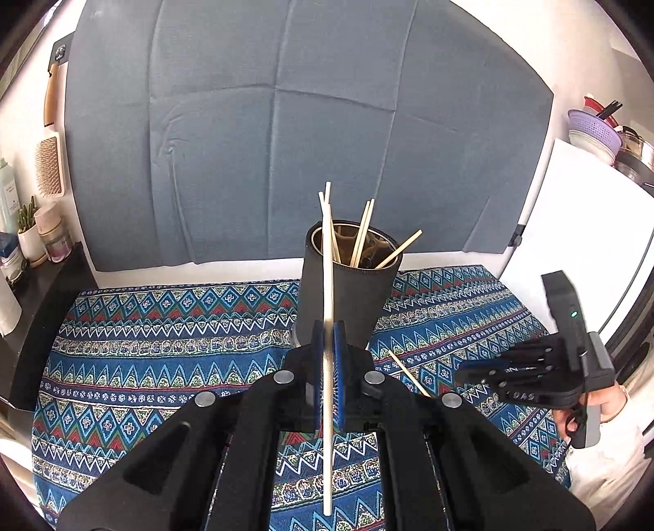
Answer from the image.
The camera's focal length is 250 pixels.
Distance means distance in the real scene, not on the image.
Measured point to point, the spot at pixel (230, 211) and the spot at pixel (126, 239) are 22 centimetres apart.
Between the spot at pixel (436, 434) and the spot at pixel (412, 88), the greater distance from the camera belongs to the spot at pixel (412, 88).
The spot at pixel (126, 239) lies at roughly 36 centimetres from the camera.
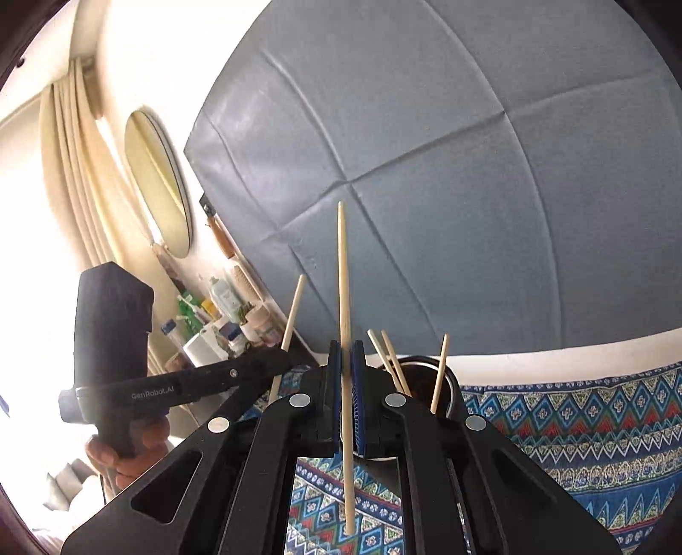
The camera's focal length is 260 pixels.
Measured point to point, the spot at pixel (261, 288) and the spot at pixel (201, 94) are 48 centimetres apart.
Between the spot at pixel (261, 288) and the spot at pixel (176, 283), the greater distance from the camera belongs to the spot at pixel (176, 283).
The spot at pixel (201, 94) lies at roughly 36 centimetres from the camera.
